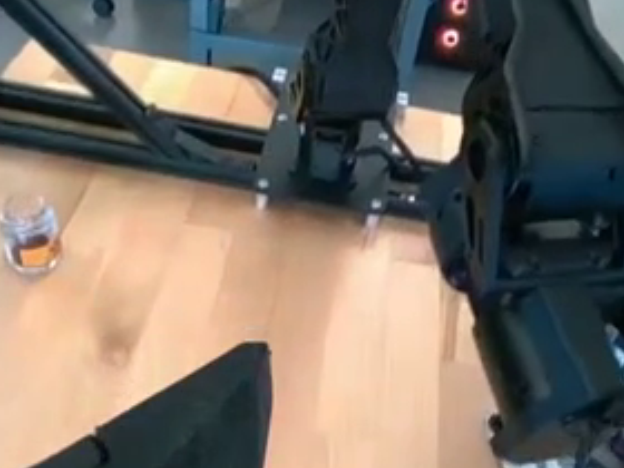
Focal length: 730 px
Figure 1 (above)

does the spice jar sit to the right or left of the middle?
Left.
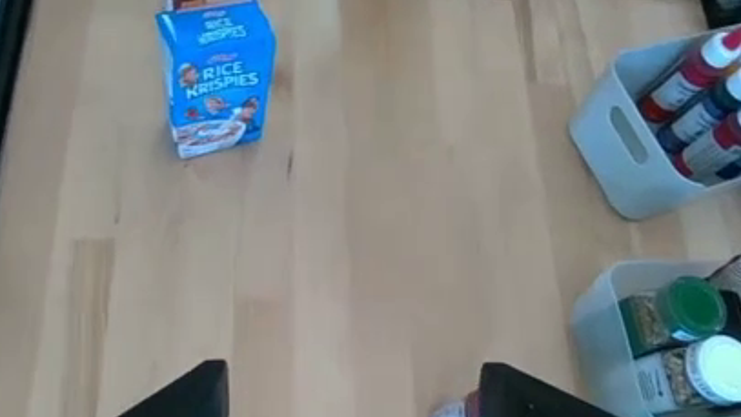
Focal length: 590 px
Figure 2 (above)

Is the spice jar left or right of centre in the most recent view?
Right.
